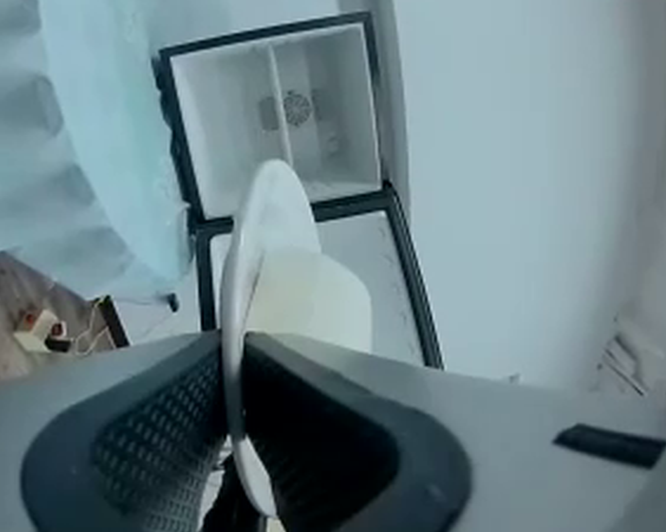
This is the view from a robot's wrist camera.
- Estimate the camera's range to point <329, 152>. Report lengths in inches. Leave out the unit.
= 36.9
- the depth at point <145, 261> in inches? Leave out the unit.
= 19.7
- farther from camera: point <480, 36> than point <329, 112>? Return a boolean.
= true
- What distance separates point <423, 242> from the camera in inches? Leave out the unit.
= 60.2
- Can you tell me which is farther away, point <1, 91> or point <445, 57>?
= point <445, 57>
- From point <329, 152>, how far is point <445, 57> in inches? Leave out the unit.
= 24.1
- I'm wondering how far point <1, 91> is from point <480, 36>. Report lengths in inches. Leave out the unit.
= 55.4
- How far is point <145, 261> away from point <329, 112> in inches? Leave out the unit.
= 24.4
